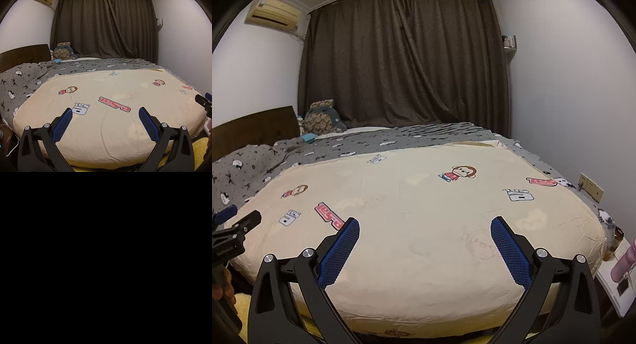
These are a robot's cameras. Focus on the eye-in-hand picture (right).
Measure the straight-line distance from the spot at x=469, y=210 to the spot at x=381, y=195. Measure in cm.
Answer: 22.2 cm
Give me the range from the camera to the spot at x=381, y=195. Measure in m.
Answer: 0.407 m
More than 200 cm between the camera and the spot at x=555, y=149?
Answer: no
